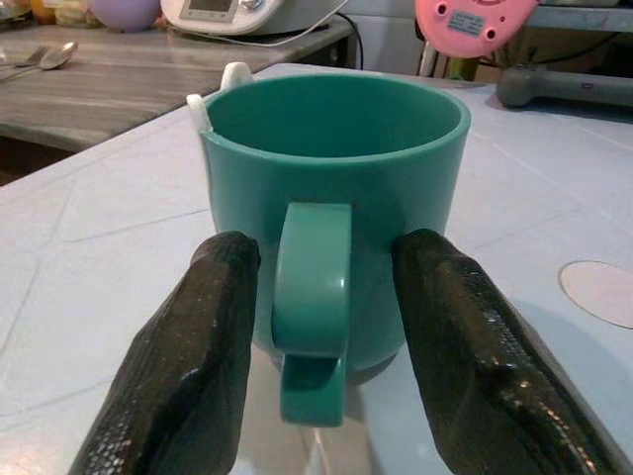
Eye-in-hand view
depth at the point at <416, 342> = 8.2 cm
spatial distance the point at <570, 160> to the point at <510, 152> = 4.3 cm
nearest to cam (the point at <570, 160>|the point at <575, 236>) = The point at <575, 236>
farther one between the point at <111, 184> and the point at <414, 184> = The point at <111, 184>
